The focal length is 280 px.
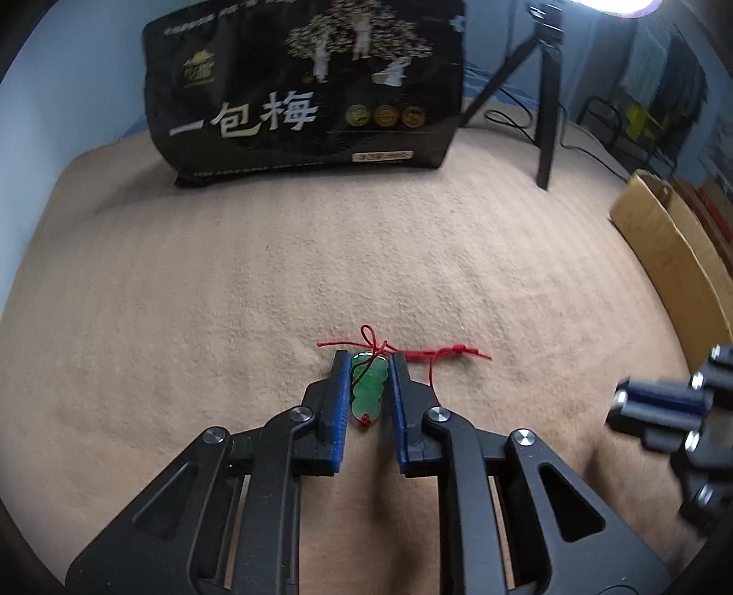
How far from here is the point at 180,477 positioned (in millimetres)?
48

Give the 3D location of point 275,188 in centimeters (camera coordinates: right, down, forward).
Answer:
(-6.7, -7.3, 18.8)

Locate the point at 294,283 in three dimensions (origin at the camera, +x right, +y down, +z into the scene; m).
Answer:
(-0.038, -0.003, 0.143)

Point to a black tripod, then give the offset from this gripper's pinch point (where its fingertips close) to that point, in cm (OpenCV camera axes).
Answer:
[545, 92], offset (17.6, -22.9, 5.5)

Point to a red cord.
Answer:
[435, 354]

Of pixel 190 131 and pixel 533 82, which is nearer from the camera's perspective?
pixel 190 131

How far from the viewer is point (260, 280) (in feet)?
0.467

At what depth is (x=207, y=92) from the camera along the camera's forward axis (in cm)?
13.7

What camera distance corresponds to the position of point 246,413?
0.104 meters

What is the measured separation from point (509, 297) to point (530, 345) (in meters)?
0.031

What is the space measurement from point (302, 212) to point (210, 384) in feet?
0.384

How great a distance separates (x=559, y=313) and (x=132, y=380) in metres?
0.244

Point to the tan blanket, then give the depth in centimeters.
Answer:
(229, 284), 14.0 centimeters

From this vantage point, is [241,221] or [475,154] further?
[475,154]

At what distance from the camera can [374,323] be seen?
134mm

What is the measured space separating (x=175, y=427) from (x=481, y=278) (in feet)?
0.582

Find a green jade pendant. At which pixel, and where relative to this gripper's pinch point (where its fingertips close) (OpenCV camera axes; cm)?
[367,387], offset (0.0, 0.7, -1.7)

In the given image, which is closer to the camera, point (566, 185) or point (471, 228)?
point (471, 228)

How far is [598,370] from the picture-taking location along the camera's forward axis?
4.78 inches

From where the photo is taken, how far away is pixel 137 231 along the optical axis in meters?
0.157

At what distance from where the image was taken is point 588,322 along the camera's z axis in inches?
5.53

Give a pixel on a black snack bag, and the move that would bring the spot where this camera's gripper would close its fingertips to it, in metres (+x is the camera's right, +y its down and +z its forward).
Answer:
(303, 87), offset (-0.044, -0.173, 0.023)
